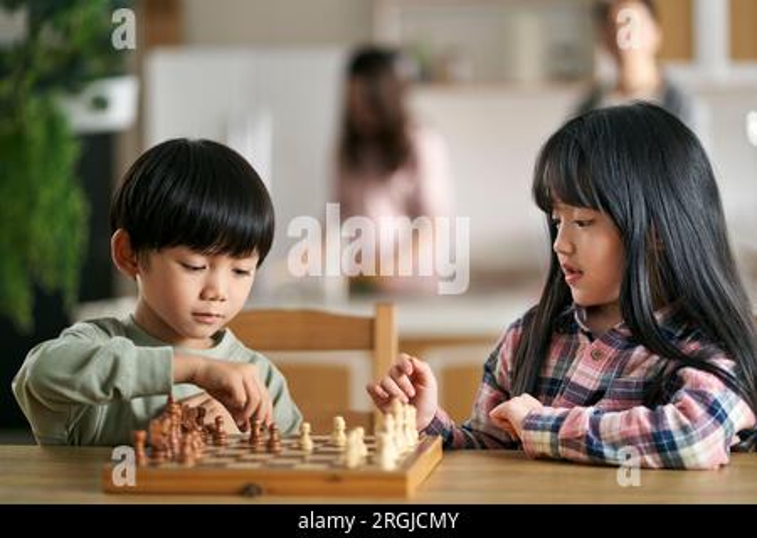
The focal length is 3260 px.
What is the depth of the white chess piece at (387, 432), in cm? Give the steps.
Edge pixels: (389, 413), (393, 448)
Actual span ≈ 3.4 cm
Span in pixels = √((393 - 389)² + (448 - 413)²) = 35 px
Distance = focal length · actual span / span in pixels = 3260 · 3.4 / 35 = 316.7 cm
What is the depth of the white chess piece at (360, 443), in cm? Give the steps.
Edge pixels: (355, 427), (361, 463)
Actual span ≈ 3.6 cm
Span in pixels = √((361 - 355)² + (463 - 427)²) = 36 px
Distance = focal length · actual span / span in pixels = 3260 · 3.6 / 36 = 326.0 cm
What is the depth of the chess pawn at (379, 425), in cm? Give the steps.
Edge pixels: (377, 411), (376, 435)
Actual span ≈ 2.7 cm
Span in pixels = √((377 - 376)² + (435 - 411)²) = 24 px
Distance = focal length · actual span / span in pixels = 3260 · 2.7 / 24 = 366.8 cm
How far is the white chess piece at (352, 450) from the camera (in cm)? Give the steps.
Edge pixels: (359, 427), (350, 468)
Actual span ≈ 4.1 cm
Span in pixels = √((359 - 350)² + (468 - 427)²) = 42 px
Distance = focal length · actual span / span in pixels = 3260 · 4.1 / 42 = 318.2 cm
